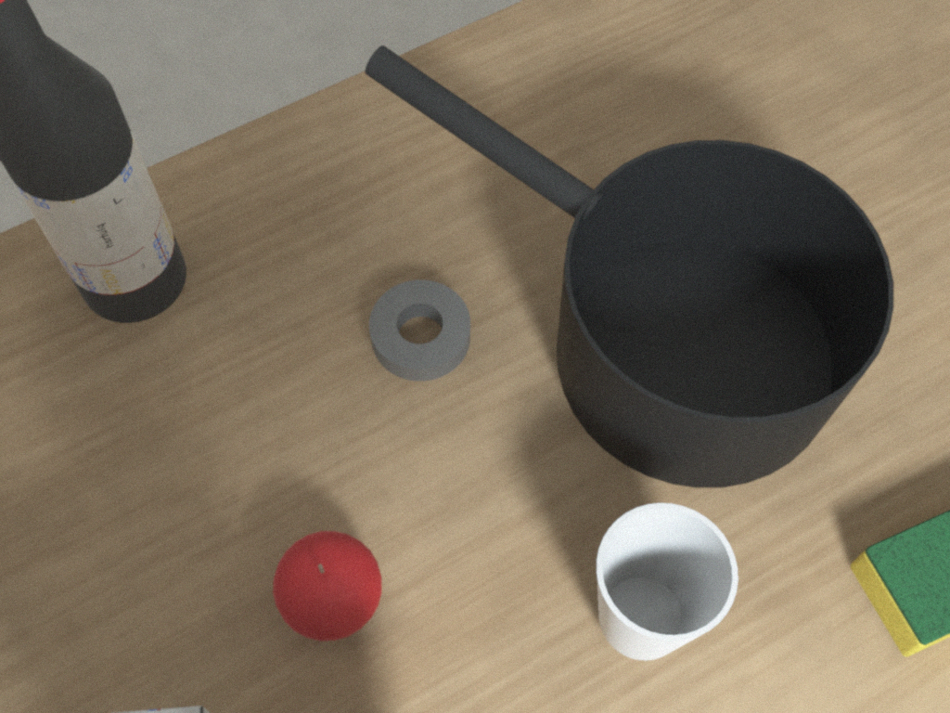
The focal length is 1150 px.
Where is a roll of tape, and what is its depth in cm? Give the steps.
Pixel: (424, 355)
Edges: (419, 280), (419, 381)
Size in the image = 381 - 280 = 101 px
Physical size ≈ 7.3 cm
Distance from the camera = focal length × physical size / size in the image = 1150 × 7.3 / 101 = 83.1 cm
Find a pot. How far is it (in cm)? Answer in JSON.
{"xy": [696, 294], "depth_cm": 82.0}
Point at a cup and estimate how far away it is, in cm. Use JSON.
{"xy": [662, 579], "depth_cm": 71.9}
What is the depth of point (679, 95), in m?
0.907
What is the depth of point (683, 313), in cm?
81.3
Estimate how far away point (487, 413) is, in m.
0.781
